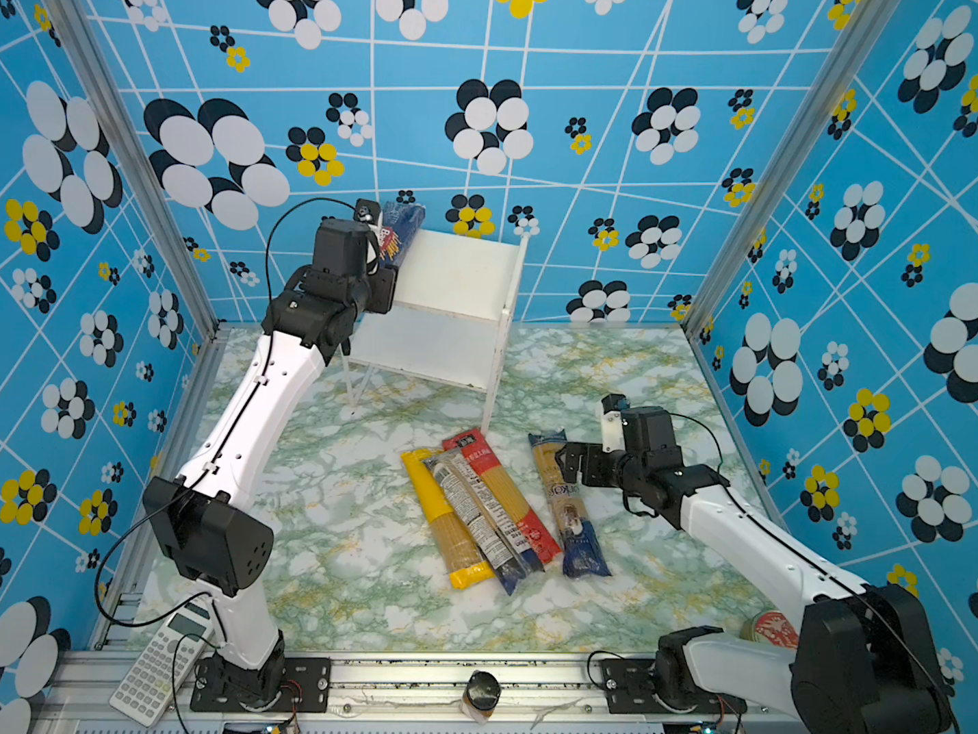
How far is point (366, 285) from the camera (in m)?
0.67
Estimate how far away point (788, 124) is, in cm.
88.7
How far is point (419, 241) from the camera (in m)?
0.91
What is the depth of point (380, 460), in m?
1.00
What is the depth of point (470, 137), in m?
0.92
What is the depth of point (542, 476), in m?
0.96
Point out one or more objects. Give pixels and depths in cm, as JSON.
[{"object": "red spaghetti bag", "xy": [469, 444], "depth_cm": 98.4}]
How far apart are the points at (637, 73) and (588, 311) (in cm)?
53.7
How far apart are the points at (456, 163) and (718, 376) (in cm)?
77.1
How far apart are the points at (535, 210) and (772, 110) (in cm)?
42.4
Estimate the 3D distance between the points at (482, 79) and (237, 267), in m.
0.65
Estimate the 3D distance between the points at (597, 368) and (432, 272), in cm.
50.5
